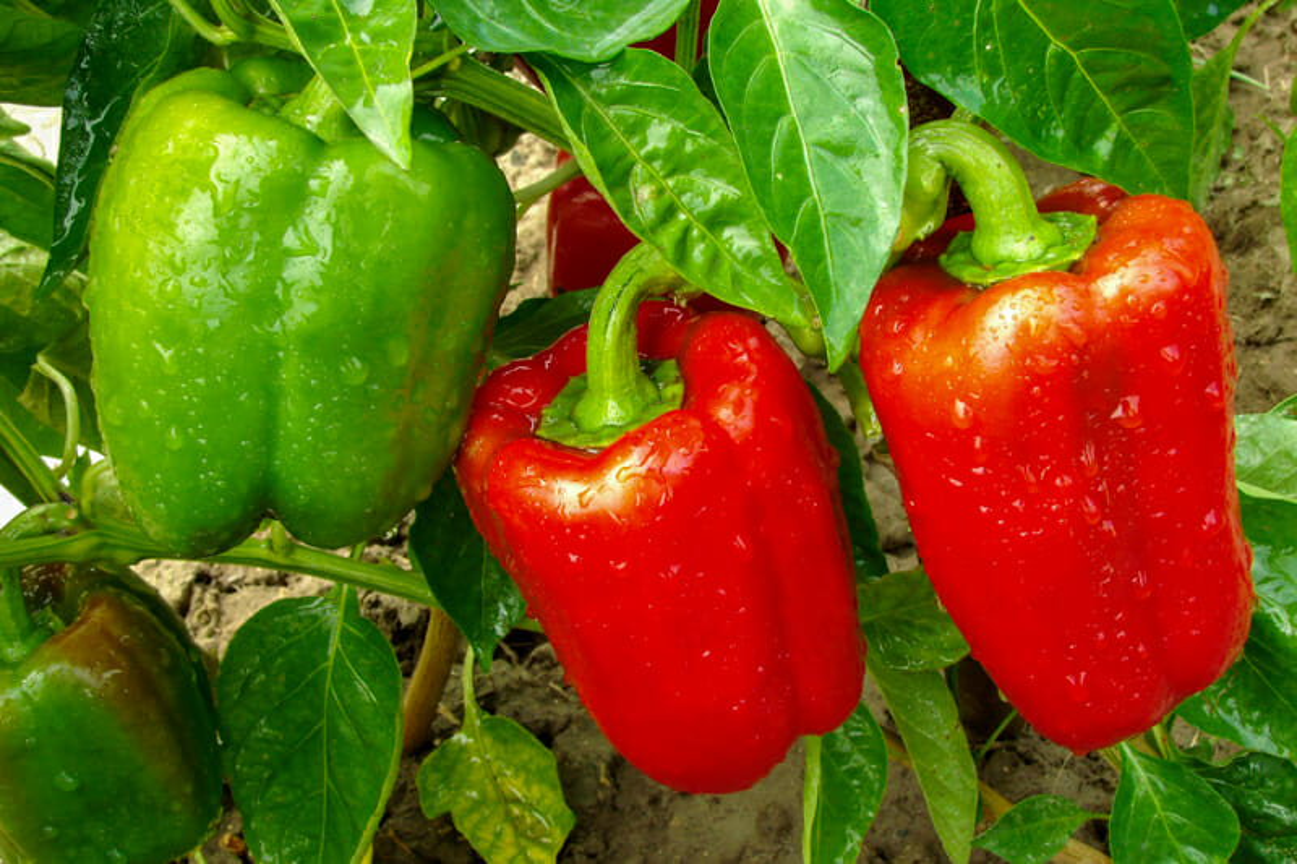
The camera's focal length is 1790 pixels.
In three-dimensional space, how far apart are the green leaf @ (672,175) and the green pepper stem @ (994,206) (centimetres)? 6.2 centimeters
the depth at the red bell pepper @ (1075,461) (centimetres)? 33.6 centimeters
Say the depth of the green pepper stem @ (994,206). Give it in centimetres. 33.7 centimeters
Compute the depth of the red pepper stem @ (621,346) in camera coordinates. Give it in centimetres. 35.7 centimeters
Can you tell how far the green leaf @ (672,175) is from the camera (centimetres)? 32.7 centimeters
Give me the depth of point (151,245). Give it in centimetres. 32.8 centimeters
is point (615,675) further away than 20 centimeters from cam yes
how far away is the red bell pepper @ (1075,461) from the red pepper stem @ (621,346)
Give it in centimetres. 9.1 centimeters
